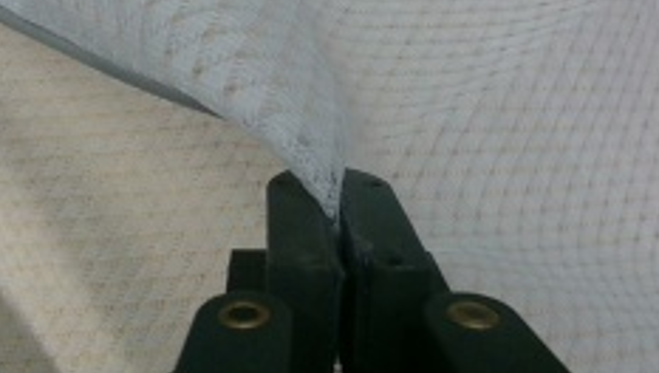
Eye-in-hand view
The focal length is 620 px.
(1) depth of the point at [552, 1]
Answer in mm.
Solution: That's 218 millimeters.
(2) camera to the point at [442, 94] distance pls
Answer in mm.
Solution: Approximately 200 millimeters.
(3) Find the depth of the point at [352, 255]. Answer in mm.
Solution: Around 86 millimeters.
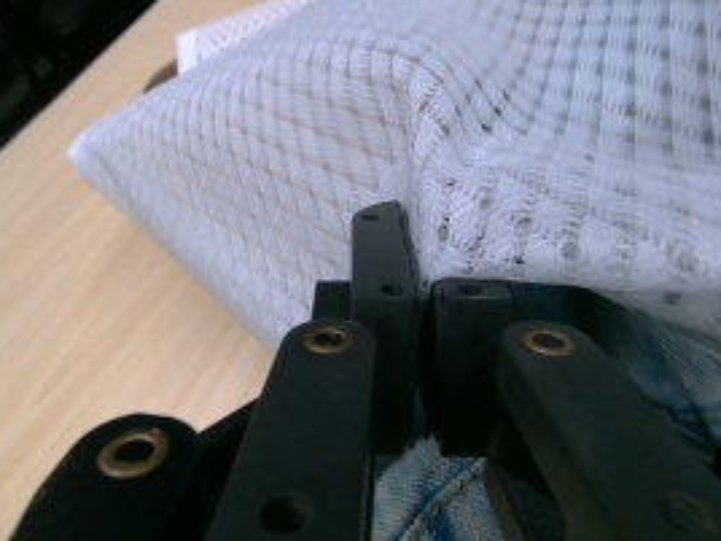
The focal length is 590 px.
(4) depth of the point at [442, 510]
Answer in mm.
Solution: That's 95 millimeters.
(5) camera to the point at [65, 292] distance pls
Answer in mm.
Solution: Approximately 282 millimeters.
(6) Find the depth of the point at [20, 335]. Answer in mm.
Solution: Around 276 millimeters.
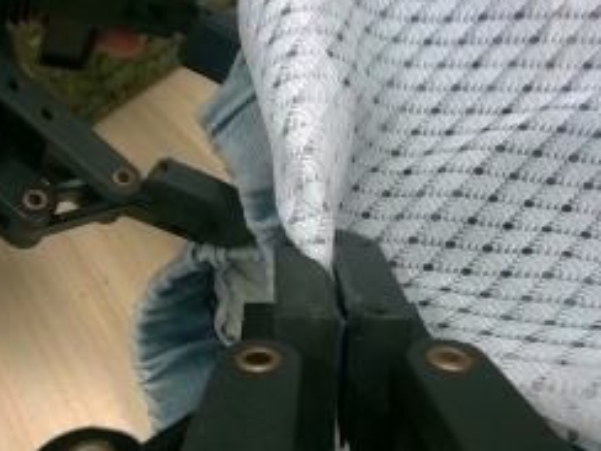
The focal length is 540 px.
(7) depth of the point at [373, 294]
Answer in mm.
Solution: That's 81 millimeters.
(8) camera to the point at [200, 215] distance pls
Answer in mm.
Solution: Approximately 156 millimeters.
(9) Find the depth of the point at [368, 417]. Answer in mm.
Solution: Around 77 millimeters.
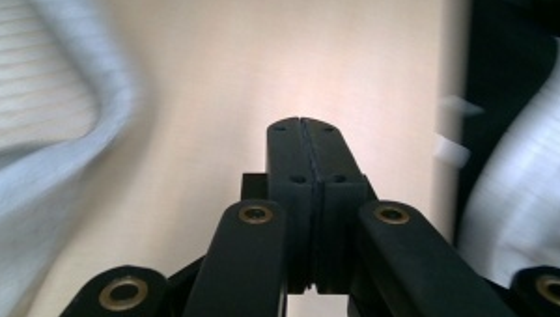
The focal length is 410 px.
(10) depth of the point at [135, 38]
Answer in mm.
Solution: That's 147 millimeters.
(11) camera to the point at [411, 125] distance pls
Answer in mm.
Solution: Approximately 164 millimeters.
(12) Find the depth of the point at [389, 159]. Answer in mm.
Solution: Around 158 millimeters.
